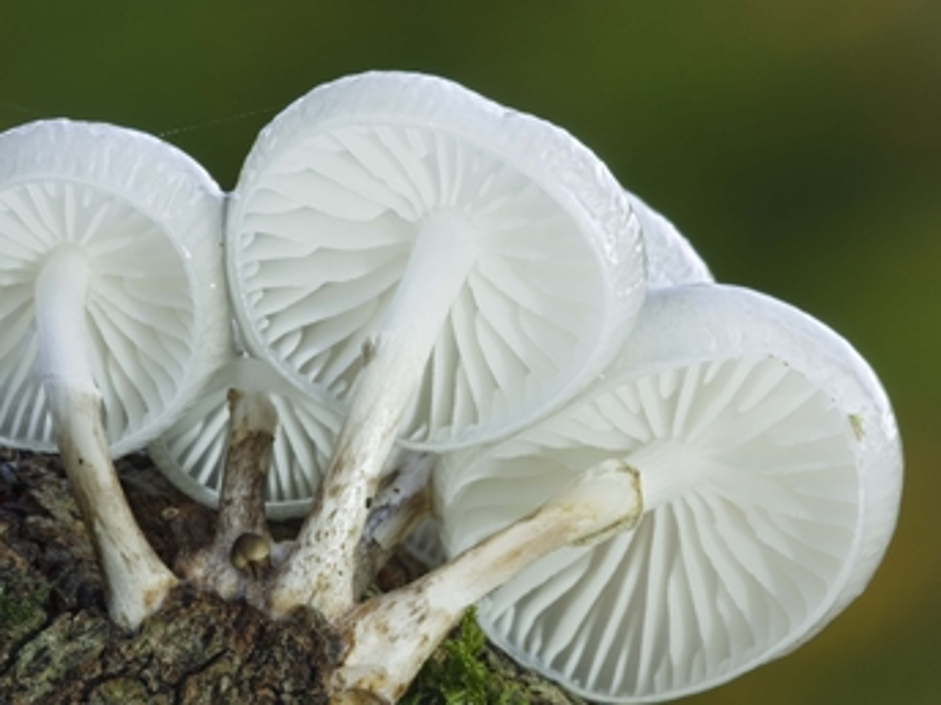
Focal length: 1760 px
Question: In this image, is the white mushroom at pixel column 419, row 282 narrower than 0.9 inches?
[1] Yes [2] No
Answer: [2] No

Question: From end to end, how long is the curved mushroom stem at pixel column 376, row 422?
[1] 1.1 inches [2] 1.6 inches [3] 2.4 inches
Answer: [2] 1.6 inches

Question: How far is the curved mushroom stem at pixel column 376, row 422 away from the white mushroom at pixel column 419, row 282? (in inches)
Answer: 0.6 inches

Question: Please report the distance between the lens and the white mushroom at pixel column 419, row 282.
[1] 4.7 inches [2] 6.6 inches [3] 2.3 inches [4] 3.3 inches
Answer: [2] 6.6 inches

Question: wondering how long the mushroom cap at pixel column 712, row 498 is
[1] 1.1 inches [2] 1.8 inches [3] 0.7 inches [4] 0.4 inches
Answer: [2] 1.8 inches

